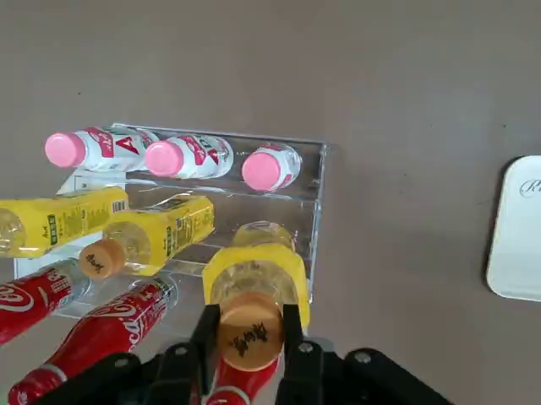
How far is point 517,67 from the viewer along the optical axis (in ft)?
1.538

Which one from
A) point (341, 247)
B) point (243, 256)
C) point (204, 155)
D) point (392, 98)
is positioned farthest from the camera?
point (341, 247)

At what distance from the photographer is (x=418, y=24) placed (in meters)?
0.479

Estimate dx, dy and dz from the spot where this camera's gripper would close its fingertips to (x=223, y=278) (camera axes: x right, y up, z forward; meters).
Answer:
(-0.016, 0.016, 0.013)

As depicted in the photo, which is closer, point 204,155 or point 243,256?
point 243,256

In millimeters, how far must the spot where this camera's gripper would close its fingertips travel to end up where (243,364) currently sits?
24

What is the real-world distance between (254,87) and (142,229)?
1.063 ft

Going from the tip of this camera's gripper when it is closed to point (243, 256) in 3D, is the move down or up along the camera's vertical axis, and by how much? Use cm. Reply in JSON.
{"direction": "up", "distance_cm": 2.6}

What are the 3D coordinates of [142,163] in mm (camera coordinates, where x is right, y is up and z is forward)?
(-195, 62, 493)

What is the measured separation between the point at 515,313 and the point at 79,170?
0.719m

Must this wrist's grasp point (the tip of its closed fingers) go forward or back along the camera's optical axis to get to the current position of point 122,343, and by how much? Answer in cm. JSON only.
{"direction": "forward", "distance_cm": 13.5}

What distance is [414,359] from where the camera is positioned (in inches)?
21.75

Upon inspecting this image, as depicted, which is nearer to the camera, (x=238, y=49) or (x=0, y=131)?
(x=238, y=49)

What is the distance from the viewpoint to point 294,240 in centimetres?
54.6

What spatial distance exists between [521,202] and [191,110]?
1.767 feet

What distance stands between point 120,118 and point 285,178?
35.2 centimetres

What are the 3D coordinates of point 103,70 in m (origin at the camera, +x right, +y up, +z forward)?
(-0.289, 0.230, 0.558)

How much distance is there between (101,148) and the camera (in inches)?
15.86

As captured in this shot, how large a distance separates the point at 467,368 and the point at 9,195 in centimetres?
88.0

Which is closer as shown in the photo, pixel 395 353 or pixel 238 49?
pixel 238 49

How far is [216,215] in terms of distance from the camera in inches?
22.08

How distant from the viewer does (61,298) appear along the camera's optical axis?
330 mm

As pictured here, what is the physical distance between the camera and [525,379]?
0.530m

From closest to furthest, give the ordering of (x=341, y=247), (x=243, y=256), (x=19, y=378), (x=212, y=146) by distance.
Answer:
(x=243, y=256) < (x=212, y=146) < (x=341, y=247) < (x=19, y=378)

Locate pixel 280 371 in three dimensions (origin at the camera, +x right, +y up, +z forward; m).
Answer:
(0.016, -0.304, 0.588)

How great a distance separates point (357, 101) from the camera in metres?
0.507

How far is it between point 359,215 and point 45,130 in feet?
1.897
